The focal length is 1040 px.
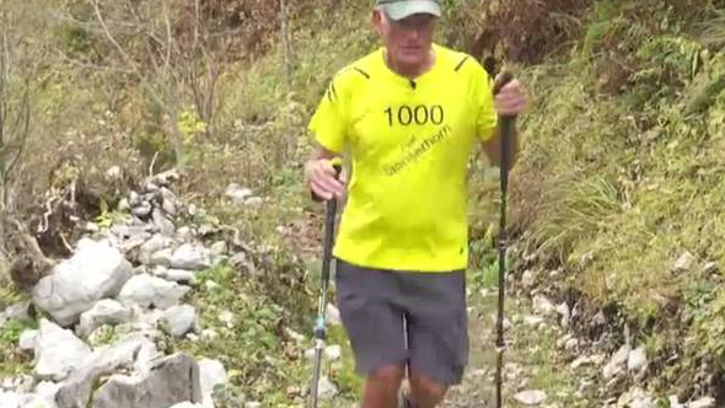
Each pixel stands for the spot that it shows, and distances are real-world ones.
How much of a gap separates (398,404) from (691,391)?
4.87ft

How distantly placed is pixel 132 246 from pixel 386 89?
3547 millimetres

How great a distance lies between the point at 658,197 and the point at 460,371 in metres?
2.84

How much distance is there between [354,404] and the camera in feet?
19.4

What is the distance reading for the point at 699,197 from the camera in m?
6.33

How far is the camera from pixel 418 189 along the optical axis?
4041mm

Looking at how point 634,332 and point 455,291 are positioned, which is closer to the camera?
point 455,291

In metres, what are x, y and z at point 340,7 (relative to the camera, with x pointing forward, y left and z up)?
(16.18, 0.33, 3.05)

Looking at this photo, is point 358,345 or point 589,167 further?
point 589,167

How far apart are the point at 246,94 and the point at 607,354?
9.44 m

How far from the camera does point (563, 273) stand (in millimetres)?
7087

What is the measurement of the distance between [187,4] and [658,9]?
10382 mm

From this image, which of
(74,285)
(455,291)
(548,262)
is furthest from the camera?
(548,262)

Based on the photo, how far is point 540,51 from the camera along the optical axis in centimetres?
970

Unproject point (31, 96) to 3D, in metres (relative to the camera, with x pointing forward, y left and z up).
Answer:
(13.05, 4.25, 1.38)

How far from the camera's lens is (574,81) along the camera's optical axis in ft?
29.0

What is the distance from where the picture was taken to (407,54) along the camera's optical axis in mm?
3995

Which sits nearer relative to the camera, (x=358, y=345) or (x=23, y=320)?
(x=358, y=345)

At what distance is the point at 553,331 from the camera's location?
6622 millimetres

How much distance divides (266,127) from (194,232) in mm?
4879

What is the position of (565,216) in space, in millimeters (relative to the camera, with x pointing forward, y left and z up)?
(7383, -1395, -85)

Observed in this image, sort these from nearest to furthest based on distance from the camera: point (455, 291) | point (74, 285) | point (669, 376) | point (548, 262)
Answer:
point (455, 291) → point (669, 376) → point (74, 285) → point (548, 262)

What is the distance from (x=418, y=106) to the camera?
13.2 feet
